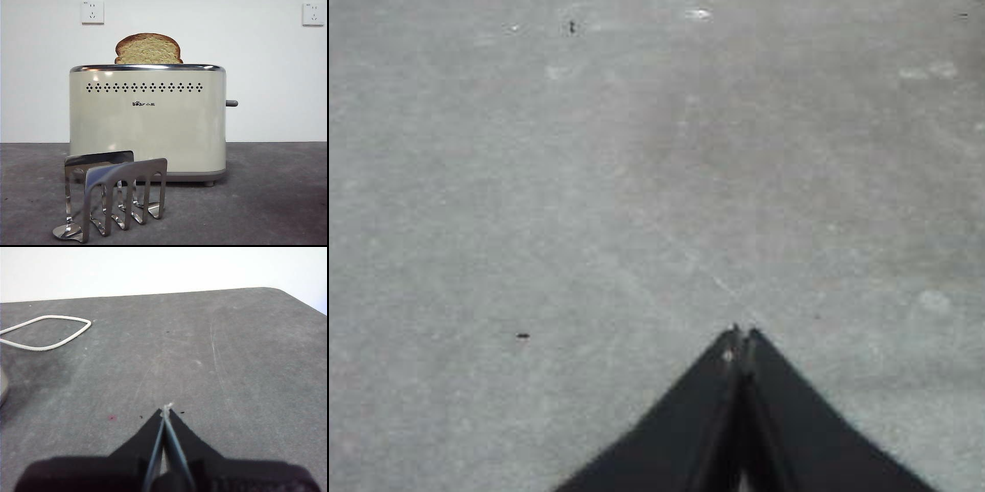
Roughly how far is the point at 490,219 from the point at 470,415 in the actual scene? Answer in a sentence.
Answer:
The actual distance between the point at 490,219 and the point at 470,415 is close to 0.097m.
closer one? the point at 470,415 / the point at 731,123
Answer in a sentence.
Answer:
Out of the point at 470,415 and the point at 731,123, closest to the camera is the point at 470,415.
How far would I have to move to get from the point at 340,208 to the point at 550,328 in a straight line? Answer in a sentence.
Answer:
The point at 340,208 and the point at 550,328 sit about 0.118m from each other.
